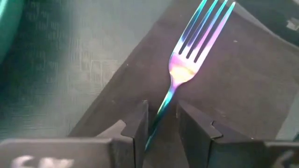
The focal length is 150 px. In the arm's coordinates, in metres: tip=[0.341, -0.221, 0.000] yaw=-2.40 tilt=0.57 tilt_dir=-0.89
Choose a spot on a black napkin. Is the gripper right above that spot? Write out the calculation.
Black napkin: at (243, 89)
Going straight down, the gripper lands at: (164, 109)
Error right in the image ≈ 0.059 m
Error up in the image ≈ 0.015 m
Image right, in the arm's axes = (cos(yaw), sin(yaw)) = (cos(-2.40), sin(-2.40)) = (-0.737, -0.675)
Image up, in the arm's axes = (-sin(yaw), cos(yaw)) = (0.675, -0.737)
Move = error right × image right + error up × image up = 0.059 × (-0.737, -0.675) + 0.015 × (0.675, -0.737) = (-0.033, -0.051) m
Target = tip + move = (0.341, -0.221) + (-0.033, -0.051) = (0.308, -0.272) m
Length of the move = √((-0.033)² + (-0.051)²) = 0.061 m
Lined up (within 0.02 m)? 0.061 ≥ 0.02, so no
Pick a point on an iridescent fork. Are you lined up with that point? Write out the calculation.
Iridescent fork: at (187, 65)
Going straight down, the gripper lands at: (164, 109)
Error right in the image ≈ 0.018 m
Error up in the image ≈ 0.033 m
Image right, in the arm's axes = (cos(yaw), sin(yaw)) = (cos(-2.40), sin(-2.40)) = (-0.737, -0.675)
Image up, in the arm's axes = (-sin(yaw), cos(yaw)) = (0.675, -0.737)
Move = error right × image right + error up × image up = 0.018 × (-0.737, -0.675) + 0.033 × (0.675, -0.737) = (0.009, -0.036) m
Target = tip + move = (0.341, -0.221) + (0.009, -0.036) = (0.350, -0.257) m
Length of the move = √(0.009² + (-0.036)²) = 0.037 m
Lined up (within 0.02 m)? 0.037 ≥ 0.02, so no
